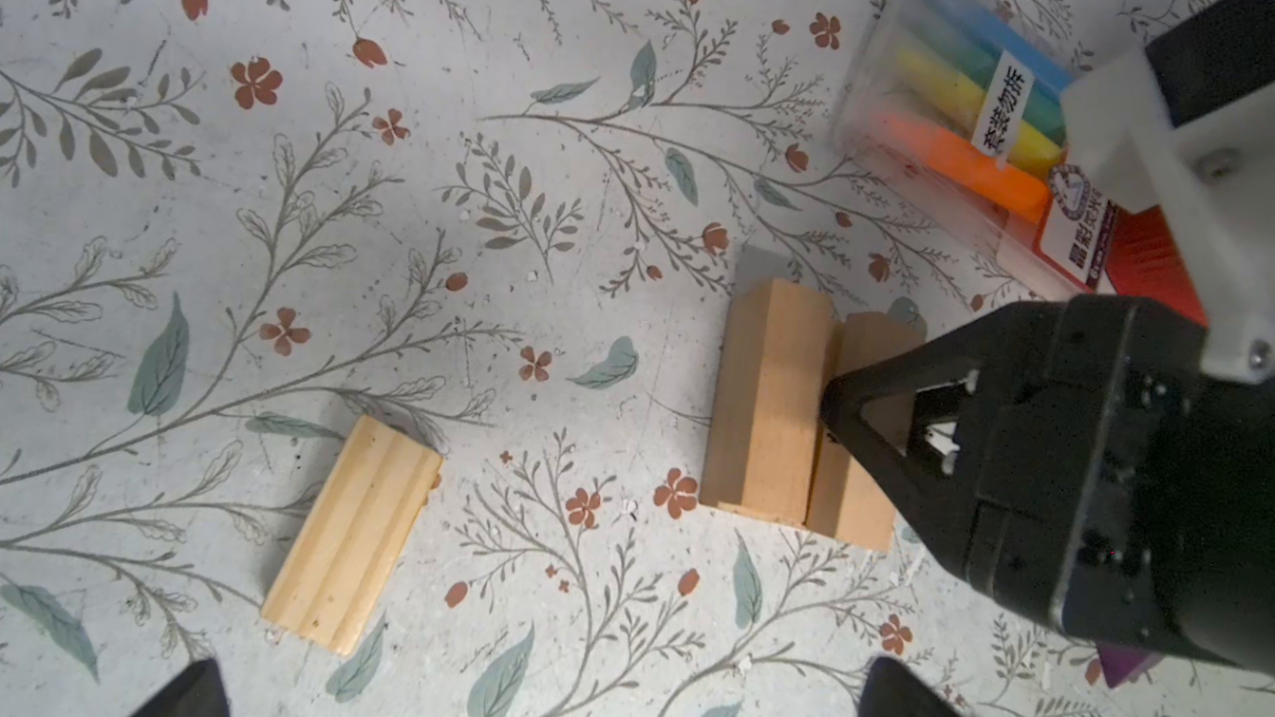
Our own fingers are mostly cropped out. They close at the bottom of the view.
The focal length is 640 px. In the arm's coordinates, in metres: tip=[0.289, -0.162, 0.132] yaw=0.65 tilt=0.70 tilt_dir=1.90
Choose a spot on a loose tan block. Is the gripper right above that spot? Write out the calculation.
Loose tan block: at (354, 537)
Where the gripper would land: (439, 574)
Error right in the image ≈ -0.027 m
Error up in the image ≈ 0.013 m
Image right, in the arm's axes = (cos(yaw), sin(yaw)) = (cos(0.65), sin(0.65)) = (0.796, 0.605)
Image up, in the arm's axes = (-sin(yaw), cos(yaw)) = (-0.605, 0.796)
Move = error right * image right + error up * image up = -0.027 * (0.796, 0.605) + 0.013 * (-0.605, 0.796) = (-0.029, -0.006) m
Target = tip + move = (0.289, -0.162) + (-0.029, -0.006) = (0.260, -0.168) m
Length of the move = sqrt((-0.029)^2 + (-0.006)^2) = 0.030 m
Lined up (within 0.02 m)? 0.030 >= 0.02, so no
